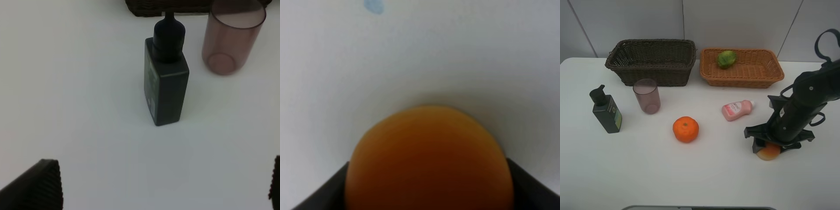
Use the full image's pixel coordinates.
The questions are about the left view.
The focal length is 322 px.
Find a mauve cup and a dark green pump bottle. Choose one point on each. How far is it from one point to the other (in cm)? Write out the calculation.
Mauve cup: at (231, 33), depth ~ 39.0 cm
Dark green pump bottle: at (166, 84), depth ~ 34.2 cm
Gap in the image plane ~ 10.1 cm
Depth gap = 39.0 - 34.2 = 4.8 cm
Distance = sqrt(gap in the image plane**2 + depth gap**2) = sqrt(10.1**2 + 4.8**2) = 11.2 cm
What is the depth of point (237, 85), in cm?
45.8
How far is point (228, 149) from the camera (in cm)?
39.7
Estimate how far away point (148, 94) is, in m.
0.41
